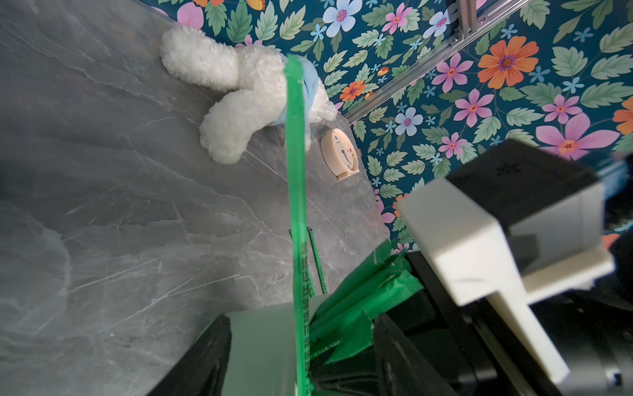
The left/right gap between the gripper fingers and the plush toy measures 0.090 m to the left.
Projected onto the approach axis, the distance from the fingertips to the plush toy comes to 0.313 m.
Relative to where the jaws point in the wrist view, the plush toy is 0.099 m up.
